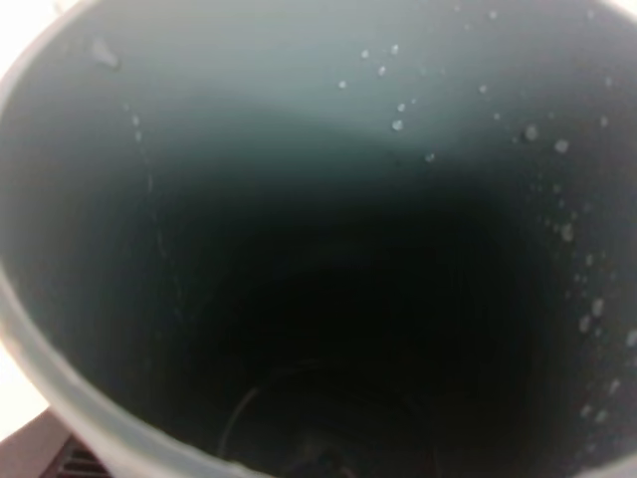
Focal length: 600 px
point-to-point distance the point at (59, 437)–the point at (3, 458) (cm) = 0.7
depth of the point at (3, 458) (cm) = 7.7
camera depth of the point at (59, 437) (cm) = 8.2
